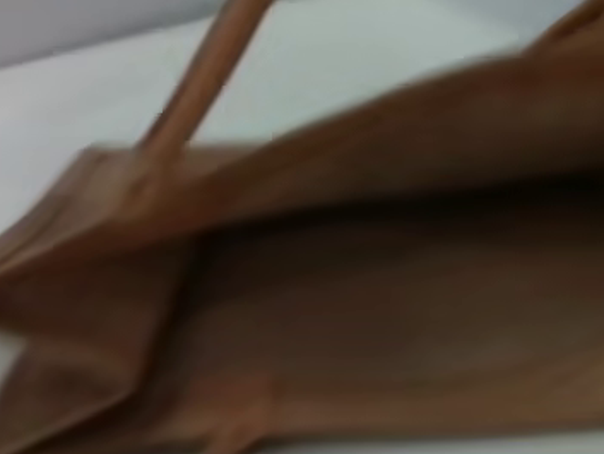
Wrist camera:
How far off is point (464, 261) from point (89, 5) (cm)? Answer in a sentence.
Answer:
The estimated distance from point (464, 261) to point (89, 5) is 56.2 cm.
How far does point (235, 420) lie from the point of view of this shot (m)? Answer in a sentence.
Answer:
Point (235, 420) lies at roughly 0.395 m from the camera.
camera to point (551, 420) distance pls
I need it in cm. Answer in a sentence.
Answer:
The distance between the lens and point (551, 420) is 37.6 cm.
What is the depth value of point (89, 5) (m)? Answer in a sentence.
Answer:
The estimated depth of point (89, 5) from the camera is 0.922 m.
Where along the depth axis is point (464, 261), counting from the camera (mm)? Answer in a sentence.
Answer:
In camera coordinates, point (464, 261) has a depth of 475 mm.
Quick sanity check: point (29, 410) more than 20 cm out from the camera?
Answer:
Yes
